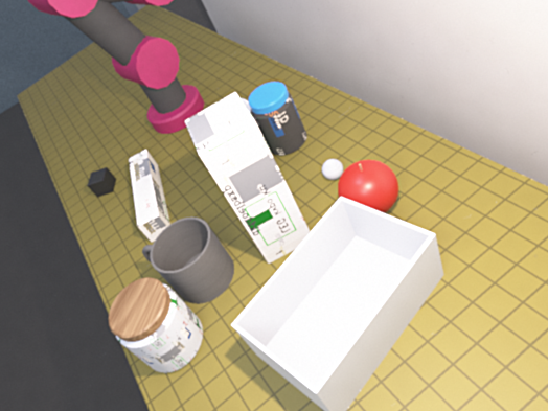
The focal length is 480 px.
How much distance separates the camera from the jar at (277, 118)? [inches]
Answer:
28 inches
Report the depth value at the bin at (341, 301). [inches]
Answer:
22 inches
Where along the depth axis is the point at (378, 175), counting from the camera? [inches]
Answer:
23 inches
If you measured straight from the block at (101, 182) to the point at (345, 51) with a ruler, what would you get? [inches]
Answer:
24 inches
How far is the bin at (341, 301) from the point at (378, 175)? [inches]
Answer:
6 inches
